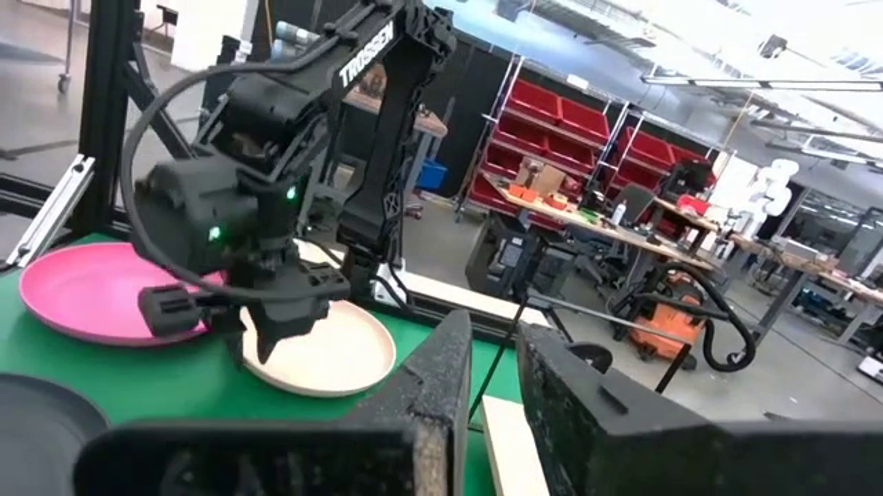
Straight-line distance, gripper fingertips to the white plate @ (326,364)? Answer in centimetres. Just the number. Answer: 42.7
